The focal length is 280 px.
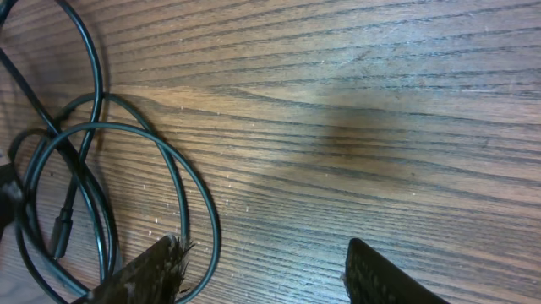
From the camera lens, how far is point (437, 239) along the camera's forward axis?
4.99 inches

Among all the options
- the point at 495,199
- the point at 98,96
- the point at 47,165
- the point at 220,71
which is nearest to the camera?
the point at 495,199

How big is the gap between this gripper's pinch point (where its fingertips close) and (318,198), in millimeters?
55

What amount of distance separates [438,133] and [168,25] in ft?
0.502

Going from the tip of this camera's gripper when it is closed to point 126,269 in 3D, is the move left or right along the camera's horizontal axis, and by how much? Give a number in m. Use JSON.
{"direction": "left", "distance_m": 0.035}

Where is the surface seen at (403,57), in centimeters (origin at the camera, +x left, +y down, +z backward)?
(-6.1, -4.2, -12.3)

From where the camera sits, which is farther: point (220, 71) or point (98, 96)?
point (98, 96)

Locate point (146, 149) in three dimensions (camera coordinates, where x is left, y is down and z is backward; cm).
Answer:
(7.7, 0.0, -17.2)

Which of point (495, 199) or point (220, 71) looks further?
point (220, 71)

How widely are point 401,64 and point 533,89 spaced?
0.051 metres

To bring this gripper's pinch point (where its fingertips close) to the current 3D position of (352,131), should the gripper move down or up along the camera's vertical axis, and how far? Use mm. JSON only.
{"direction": "up", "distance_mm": 44}

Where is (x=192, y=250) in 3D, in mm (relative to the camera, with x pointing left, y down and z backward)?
(47, 62, -170)

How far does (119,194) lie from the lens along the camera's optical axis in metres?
0.183

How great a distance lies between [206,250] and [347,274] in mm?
99

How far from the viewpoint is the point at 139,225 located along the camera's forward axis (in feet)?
0.594

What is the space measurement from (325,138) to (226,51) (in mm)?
71

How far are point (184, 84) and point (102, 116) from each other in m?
0.067

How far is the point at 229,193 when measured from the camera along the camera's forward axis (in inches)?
6.21

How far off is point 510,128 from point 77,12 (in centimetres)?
24.9

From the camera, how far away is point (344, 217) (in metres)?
0.139

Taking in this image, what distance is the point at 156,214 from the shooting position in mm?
175

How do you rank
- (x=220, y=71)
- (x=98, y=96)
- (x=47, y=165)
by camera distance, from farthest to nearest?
(x=47, y=165) > (x=98, y=96) > (x=220, y=71)

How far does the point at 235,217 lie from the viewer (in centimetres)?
15.8

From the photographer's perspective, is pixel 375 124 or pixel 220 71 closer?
pixel 375 124

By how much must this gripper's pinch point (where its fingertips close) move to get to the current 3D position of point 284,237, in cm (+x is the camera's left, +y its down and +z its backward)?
(-0.9, 1.3, -5.5)

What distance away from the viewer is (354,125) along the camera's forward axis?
133 mm

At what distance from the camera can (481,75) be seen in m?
0.115
